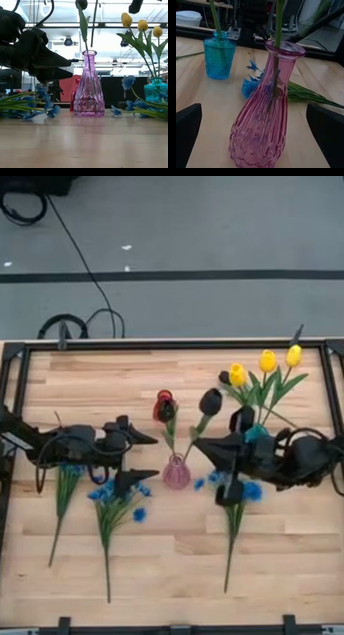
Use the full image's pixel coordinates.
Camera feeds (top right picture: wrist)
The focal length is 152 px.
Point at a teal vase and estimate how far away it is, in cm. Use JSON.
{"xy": [219, 55], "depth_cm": 31.4}
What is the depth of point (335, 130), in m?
0.079
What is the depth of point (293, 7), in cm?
259.2
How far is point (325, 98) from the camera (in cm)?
32.3
